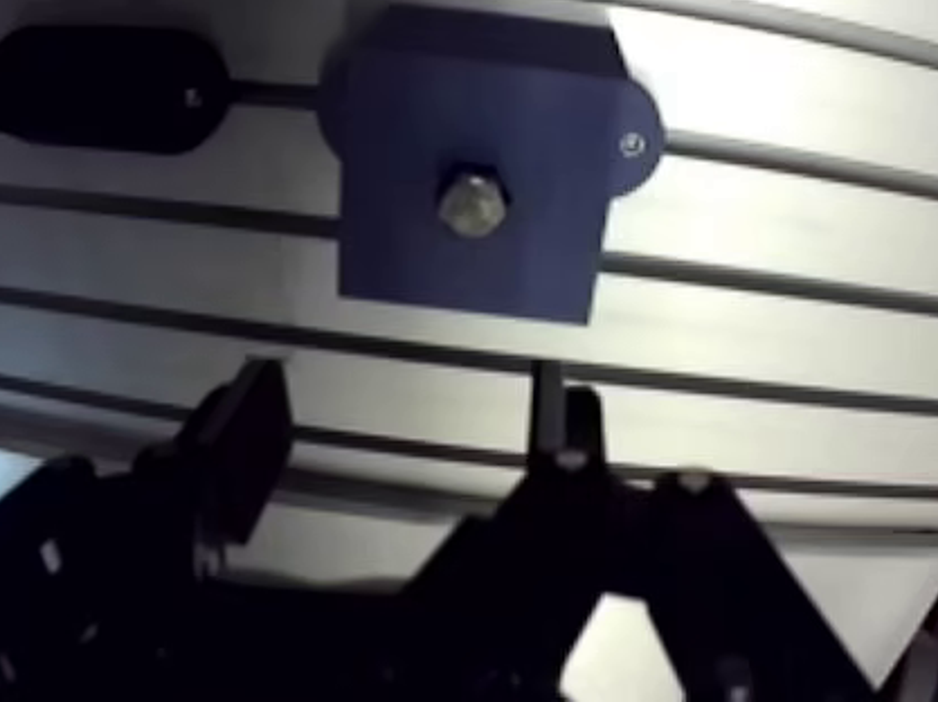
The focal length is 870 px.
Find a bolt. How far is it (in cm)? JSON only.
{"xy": [471, 208], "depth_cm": 22.3}
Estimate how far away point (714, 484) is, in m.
0.12
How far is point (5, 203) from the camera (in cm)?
30.5
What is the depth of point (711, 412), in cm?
35.5
